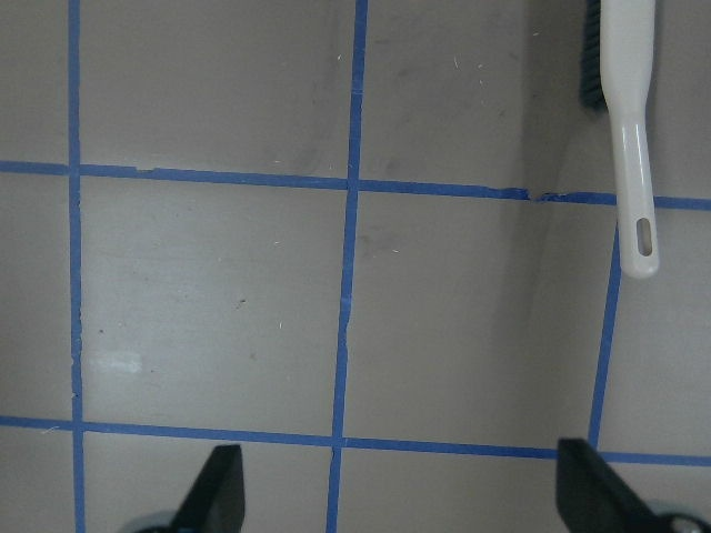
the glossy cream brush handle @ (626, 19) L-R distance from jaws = 18 centimetres right
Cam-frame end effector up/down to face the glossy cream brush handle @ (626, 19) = up
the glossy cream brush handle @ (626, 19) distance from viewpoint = 37 centimetres
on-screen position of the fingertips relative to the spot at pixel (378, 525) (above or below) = above
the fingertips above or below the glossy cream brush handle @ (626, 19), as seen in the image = below
